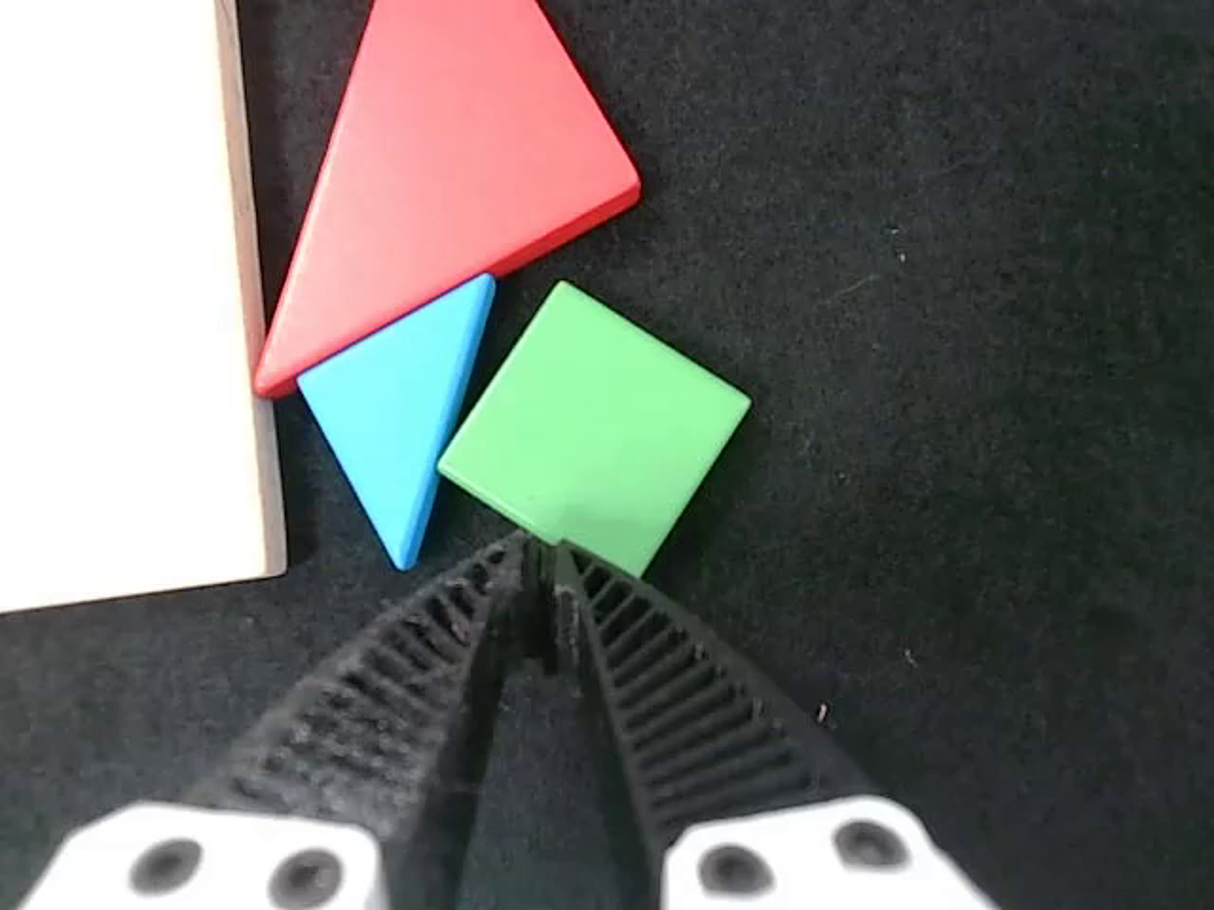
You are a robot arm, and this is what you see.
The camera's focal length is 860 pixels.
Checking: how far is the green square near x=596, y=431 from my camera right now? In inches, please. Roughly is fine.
The green square near x=596, y=431 sits about 5 in away.

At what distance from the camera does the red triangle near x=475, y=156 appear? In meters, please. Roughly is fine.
0.13 m, roughly.

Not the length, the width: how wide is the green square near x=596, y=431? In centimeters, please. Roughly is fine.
Approximately 3 cm.

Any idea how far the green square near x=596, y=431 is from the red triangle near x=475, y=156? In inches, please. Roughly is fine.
Somewhere around 2 in.

